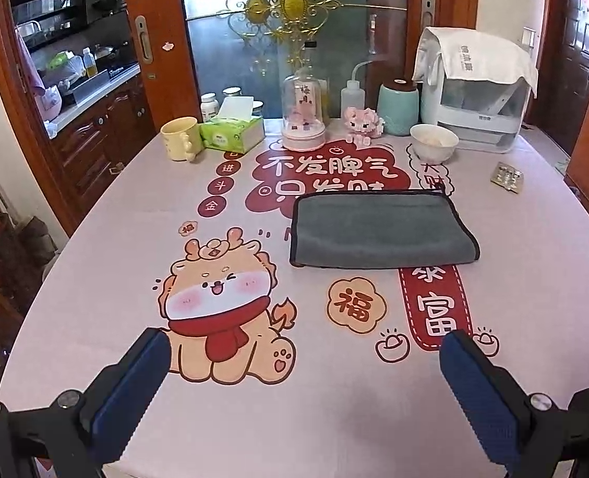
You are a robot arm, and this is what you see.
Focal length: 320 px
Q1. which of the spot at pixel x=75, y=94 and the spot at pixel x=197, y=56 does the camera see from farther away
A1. Of the spot at pixel x=75, y=94 and the spot at pixel x=197, y=56, the more remote from the camera is the spot at pixel x=75, y=94.

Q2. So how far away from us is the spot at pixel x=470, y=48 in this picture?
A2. From where the picture was taken, the spot at pixel x=470, y=48 is about 544 millimetres away.

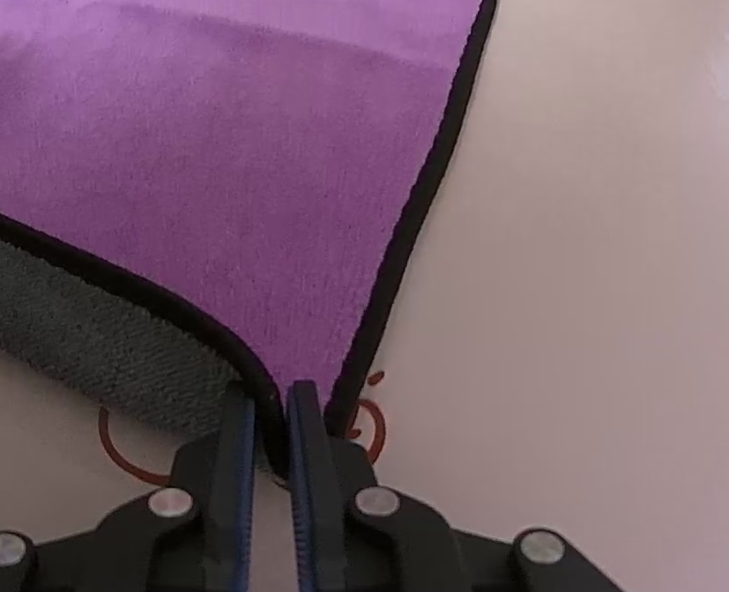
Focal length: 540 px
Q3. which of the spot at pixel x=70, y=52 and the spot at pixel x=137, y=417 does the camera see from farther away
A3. Of the spot at pixel x=70, y=52 and the spot at pixel x=137, y=417, the more remote from the camera is the spot at pixel x=70, y=52.

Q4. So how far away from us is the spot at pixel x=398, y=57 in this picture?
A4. From where the picture was taken, the spot at pixel x=398, y=57 is about 204 millimetres away.

